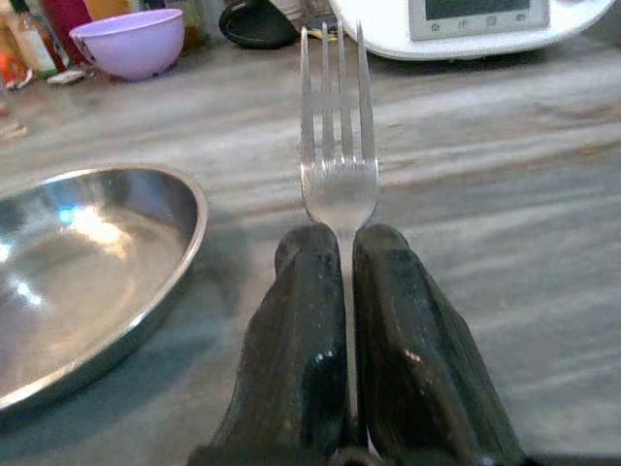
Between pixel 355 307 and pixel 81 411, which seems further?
pixel 81 411

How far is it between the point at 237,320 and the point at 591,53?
40.2 cm

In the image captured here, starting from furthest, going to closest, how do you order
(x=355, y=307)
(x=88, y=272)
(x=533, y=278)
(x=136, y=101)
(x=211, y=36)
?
(x=211, y=36), (x=136, y=101), (x=88, y=272), (x=533, y=278), (x=355, y=307)

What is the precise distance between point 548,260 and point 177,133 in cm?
28.9

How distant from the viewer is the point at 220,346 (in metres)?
0.149

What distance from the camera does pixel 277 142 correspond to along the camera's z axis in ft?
0.957

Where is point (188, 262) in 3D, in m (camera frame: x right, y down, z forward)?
(-0.045, 0.013, 0.146)

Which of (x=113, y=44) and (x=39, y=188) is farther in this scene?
(x=113, y=44)

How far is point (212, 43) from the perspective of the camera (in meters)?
0.586

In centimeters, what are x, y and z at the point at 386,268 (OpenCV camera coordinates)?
(1.4, 0.7, 7.3)

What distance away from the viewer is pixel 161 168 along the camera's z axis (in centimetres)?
19.7

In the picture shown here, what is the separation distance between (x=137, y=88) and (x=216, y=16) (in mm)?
178

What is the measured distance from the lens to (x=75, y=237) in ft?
0.648

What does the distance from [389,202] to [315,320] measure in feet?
0.514

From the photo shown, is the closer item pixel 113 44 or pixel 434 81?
pixel 434 81

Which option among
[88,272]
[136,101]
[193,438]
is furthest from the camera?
[136,101]

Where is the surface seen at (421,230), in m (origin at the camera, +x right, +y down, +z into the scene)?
(0.053, 0.001, 0.188)

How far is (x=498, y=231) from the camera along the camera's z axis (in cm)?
18.1

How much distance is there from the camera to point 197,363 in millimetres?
144

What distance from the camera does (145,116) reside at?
1.255ft

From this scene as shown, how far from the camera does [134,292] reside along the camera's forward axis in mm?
171

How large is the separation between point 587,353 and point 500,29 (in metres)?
0.293
